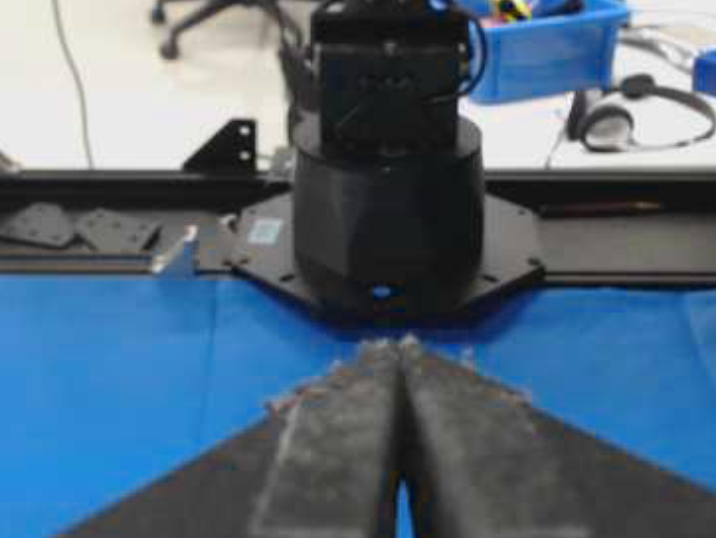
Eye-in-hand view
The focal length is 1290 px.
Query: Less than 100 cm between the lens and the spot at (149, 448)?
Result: yes
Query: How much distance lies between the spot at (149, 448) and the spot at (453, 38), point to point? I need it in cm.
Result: 27.8
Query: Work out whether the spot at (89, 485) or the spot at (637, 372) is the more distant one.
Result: spot at (637, 372)
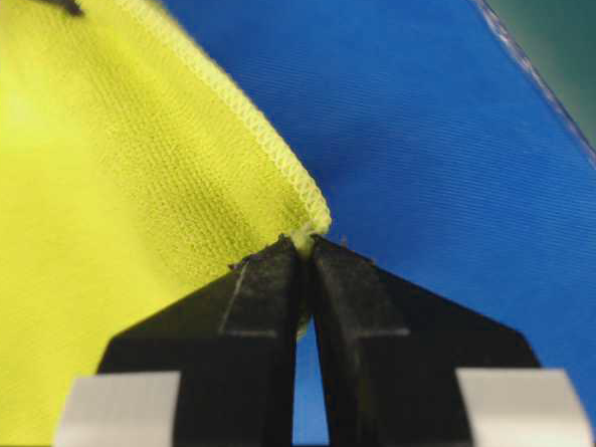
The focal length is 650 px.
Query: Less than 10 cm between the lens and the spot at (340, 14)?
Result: no
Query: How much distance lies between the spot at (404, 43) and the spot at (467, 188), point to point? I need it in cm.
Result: 6.4
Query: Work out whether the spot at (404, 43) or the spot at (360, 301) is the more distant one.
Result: spot at (404, 43)
